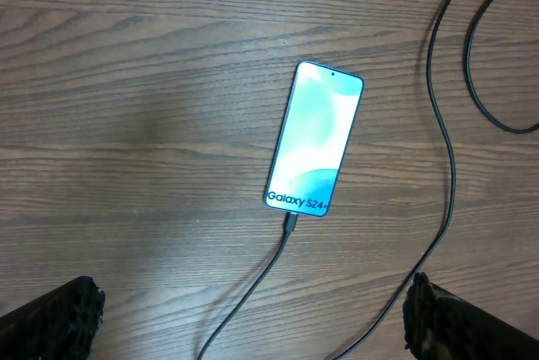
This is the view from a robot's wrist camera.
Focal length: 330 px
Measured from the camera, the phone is thirty-four centimetres away.
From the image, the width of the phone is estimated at seven centimetres.
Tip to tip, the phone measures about sixteen centimetres.
